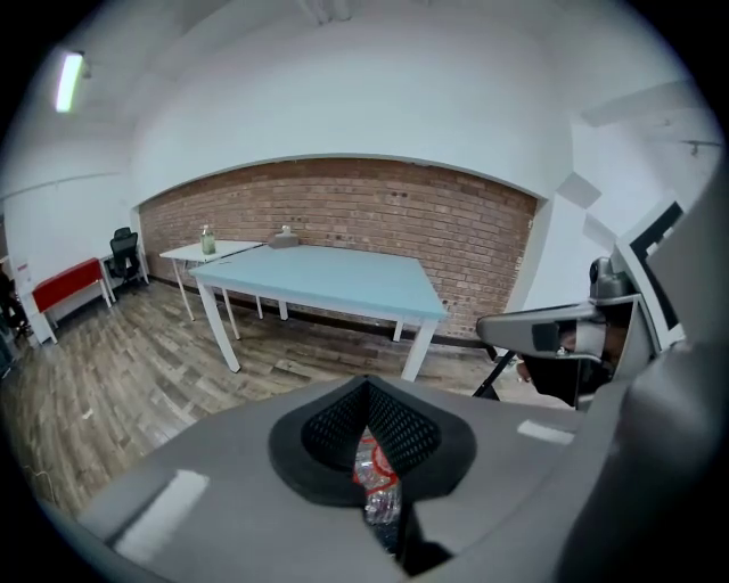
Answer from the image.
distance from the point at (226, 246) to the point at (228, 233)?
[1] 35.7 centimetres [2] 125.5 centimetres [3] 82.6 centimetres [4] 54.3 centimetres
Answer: 1
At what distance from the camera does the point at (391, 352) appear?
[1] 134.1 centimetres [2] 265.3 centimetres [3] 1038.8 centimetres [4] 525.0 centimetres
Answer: 1
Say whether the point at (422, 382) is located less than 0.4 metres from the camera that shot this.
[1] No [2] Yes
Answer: 1
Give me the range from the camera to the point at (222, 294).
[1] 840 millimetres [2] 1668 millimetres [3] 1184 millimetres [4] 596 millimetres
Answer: 2
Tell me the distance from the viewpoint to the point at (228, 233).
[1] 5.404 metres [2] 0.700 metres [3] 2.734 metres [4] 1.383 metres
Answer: 4
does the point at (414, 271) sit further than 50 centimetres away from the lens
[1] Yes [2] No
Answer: 1
